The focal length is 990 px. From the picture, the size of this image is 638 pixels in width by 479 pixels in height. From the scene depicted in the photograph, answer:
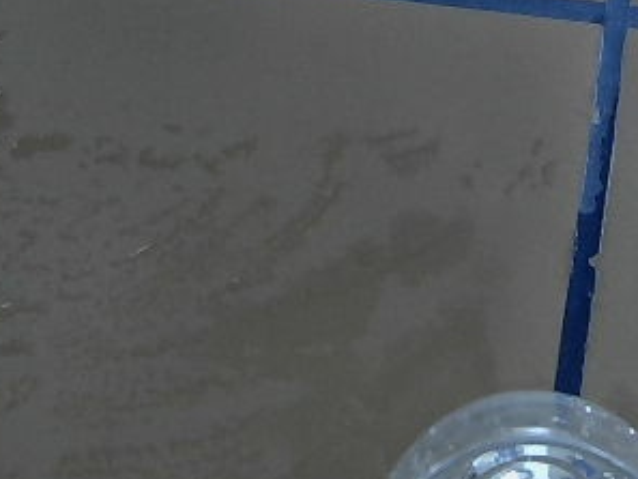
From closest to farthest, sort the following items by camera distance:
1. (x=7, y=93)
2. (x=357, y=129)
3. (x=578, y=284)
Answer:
(x=578, y=284) < (x=357, y=129) < (x=7, y=93)

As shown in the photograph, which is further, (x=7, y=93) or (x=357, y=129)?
(x=7, y=93)

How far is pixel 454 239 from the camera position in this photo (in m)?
0.393

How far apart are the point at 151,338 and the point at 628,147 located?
205mm

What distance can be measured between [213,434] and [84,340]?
66 millimetres

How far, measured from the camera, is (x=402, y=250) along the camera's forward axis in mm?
397

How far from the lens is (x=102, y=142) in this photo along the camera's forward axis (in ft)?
1.408

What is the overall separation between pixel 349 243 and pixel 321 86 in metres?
0.067

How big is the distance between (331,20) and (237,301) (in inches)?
4.85

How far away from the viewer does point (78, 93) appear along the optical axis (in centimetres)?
43.5

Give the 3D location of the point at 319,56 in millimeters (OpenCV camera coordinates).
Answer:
(0, -77, 416)

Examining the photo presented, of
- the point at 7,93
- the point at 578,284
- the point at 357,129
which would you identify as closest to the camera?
the point at 578,284

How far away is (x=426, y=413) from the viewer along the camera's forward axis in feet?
1.266

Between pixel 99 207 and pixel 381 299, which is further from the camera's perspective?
pixel 99 207

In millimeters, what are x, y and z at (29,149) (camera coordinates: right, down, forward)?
(-121, -39, 435)

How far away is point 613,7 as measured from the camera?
1.289 feet

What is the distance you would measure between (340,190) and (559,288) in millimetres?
97

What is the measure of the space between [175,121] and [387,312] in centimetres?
12.1

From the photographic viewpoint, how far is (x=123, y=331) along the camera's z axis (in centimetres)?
41.5

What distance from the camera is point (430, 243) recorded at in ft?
1.295

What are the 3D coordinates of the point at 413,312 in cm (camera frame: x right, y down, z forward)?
(3.7, 2.9, 39.2)

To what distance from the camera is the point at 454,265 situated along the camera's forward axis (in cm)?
39.2

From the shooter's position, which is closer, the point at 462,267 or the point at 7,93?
the point at 462,267
